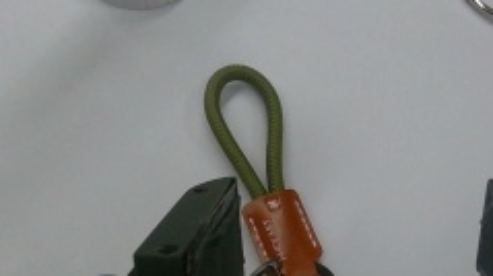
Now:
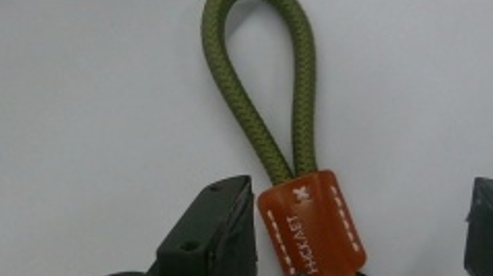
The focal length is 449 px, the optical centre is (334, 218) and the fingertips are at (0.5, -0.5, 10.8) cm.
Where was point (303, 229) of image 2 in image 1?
[275, 229]
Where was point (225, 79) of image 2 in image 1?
[220, 129]
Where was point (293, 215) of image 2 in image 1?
[267, 219]
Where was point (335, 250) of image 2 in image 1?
[298, 245]
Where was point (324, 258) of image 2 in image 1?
[291, 250]
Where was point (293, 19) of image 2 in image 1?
[266, 93]
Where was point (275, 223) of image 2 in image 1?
[255, 227]
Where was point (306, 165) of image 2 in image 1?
[276, 186]
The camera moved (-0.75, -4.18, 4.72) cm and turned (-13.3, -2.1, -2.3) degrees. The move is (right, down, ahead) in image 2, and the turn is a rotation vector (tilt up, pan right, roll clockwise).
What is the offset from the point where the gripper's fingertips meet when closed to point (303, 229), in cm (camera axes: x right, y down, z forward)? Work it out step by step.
In image 1: (275, 229)
Lens distortion: small
With the camera's turn undone = (275, 229) rotated by (13.3, 2.1, 2.3) degrees = (292, 121)
Disparity in y = 121 - 229 = -108 px
Pixels from centre = 121 - 218 = -97 px
Depth = (focal length * move down - pixels from centre * move ahead) / disparity = (449 * (-4.18) - (-97) * 4.72) / (-108) = (-1876.82 - (-457.84)) / (-108) = -1418.98 / (-108) = 13.1 cm
Right of the camera = (x - centre x) * depth / focal length = (303 - 334) * 13.1 / 449 = -0.9 cm
Down from the camera = (y - centre y) * depth / focal length = (229 - 218) * 13.1 / 449 = 0.3 cm
From the fingertips = (right, down, depth) - fingertips = (-0.9, 0.3, 13.1) - (0.5, -0.5, 10.8) = (-1.4, 0.8, 2.3) cm
Between the fingers? no
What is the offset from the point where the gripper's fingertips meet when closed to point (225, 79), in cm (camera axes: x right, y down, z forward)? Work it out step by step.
In image 1: (220, 129)
Lens distortion: small
With the camera's turn undone = (220, 129) rotated by (13.3, 2.1, 2.3) degrees = (235, 10)
Disparity in y = 10 - 79 = -69 px
Pixels from centre = 10 - 218 = -208 px
Depth = (focal length * move down - pixels from centre * move ahead) / disparity = (449 * (-4.18) - (-208) * 4.72) / (-69) = (-1876.82 - (-981.76)) / (-69) = -895.06 / (-69) = 13.0 cm
Right of the camera = (x - centre x) * depth / focal length = (225 - 334) * 13.0 / 449 = -3.2 cm
Down from the camera = (y - centre y) * depth / focal length = (79 - 218) * 13.0 / 449 = -4.0 cm
From the fingertips = (right, down, depth) - fingertips = (-3.2, -4.0, 13.0) - (0.5, -0.5, 10.8) = (-3.7, -3.5, 2.2) cm
Between the fingers? no
